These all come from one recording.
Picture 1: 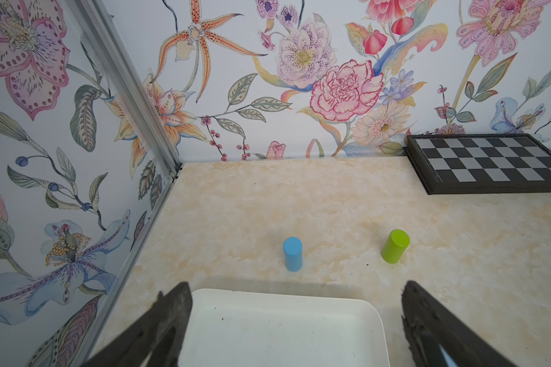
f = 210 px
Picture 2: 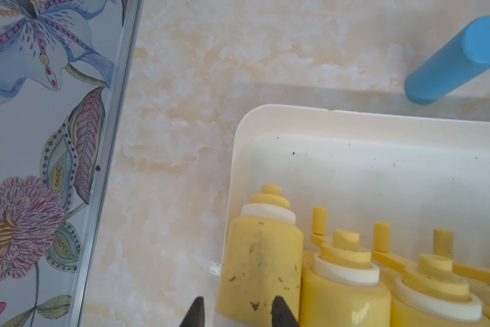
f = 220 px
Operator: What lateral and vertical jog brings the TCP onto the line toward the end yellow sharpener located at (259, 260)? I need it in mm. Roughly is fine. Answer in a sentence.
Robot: It needs 10 millimeters to the right and 4 millimeters up.
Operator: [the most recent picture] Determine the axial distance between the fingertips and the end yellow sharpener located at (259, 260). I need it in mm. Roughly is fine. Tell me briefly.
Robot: Roughly 24 millimeters.
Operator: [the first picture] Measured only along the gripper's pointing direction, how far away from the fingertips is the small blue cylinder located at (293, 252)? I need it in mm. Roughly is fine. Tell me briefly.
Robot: 177 millimeters forward.
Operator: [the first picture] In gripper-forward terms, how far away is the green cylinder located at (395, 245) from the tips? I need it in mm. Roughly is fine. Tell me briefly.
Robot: 189 millimeters.
